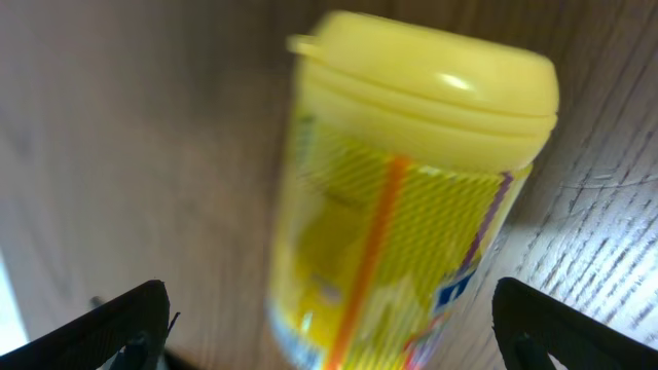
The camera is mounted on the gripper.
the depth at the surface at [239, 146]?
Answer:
Maybe 14.5 centimeters.
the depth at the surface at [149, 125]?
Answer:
Maybe 16.6 centimeters.
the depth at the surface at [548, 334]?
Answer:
Maybe 7.2 centimeters.
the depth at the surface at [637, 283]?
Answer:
Maybe 9.8 centimeters.
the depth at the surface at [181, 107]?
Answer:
Maybe 15.2 centimeters.
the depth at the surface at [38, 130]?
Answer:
Maybe 21.3 centimeters.
